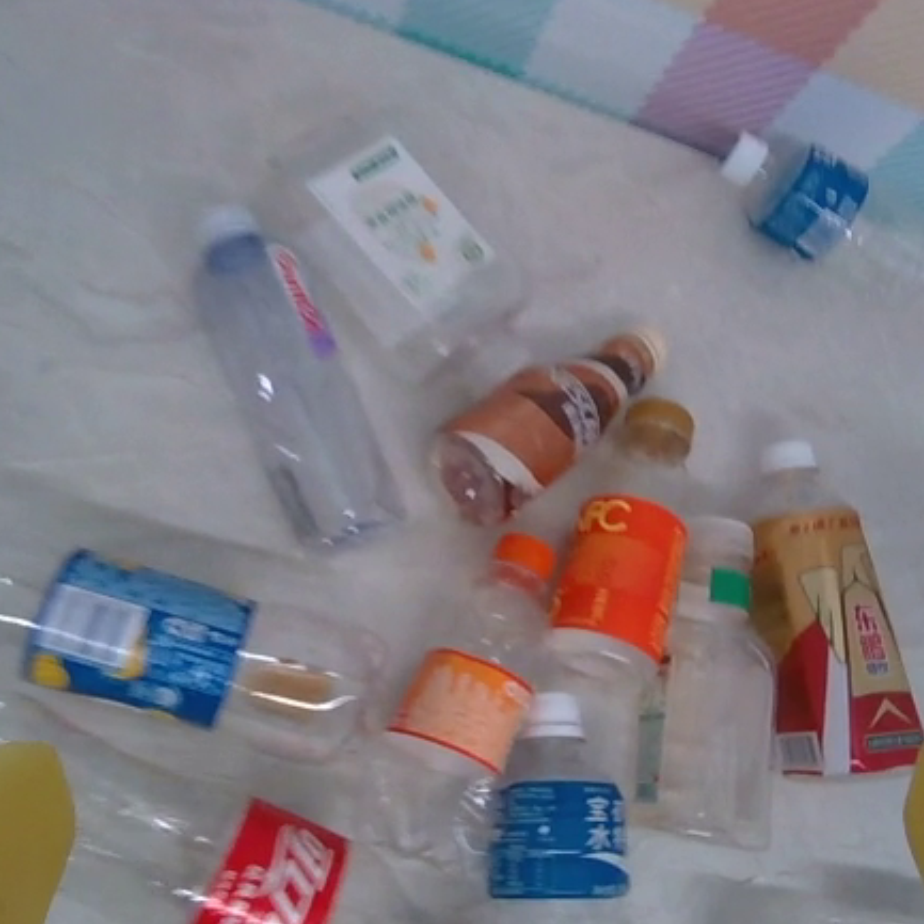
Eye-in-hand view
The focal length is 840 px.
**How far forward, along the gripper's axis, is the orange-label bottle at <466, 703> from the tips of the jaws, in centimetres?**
Roughly 21.1 cm.

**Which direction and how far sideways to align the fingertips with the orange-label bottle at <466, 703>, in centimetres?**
Left: 0.6 cm.

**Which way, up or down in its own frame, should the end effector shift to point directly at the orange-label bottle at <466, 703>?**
Down.

